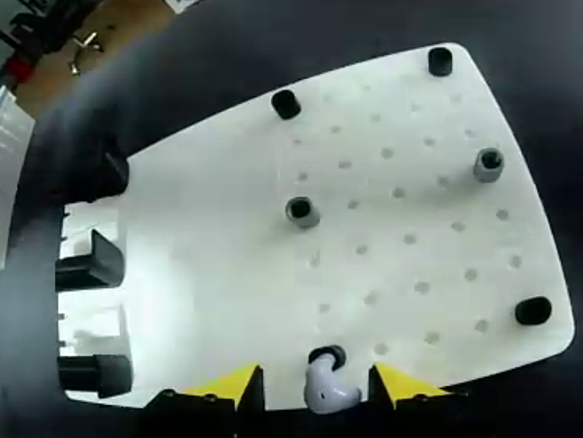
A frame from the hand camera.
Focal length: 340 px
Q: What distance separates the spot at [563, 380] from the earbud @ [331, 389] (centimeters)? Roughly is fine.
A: roughly 10 cm
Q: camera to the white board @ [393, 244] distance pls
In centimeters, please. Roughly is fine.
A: About 13 cm from the camera.
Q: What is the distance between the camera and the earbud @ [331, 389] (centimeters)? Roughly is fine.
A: The earbud @ [331, 389] sits about 9 cm away.
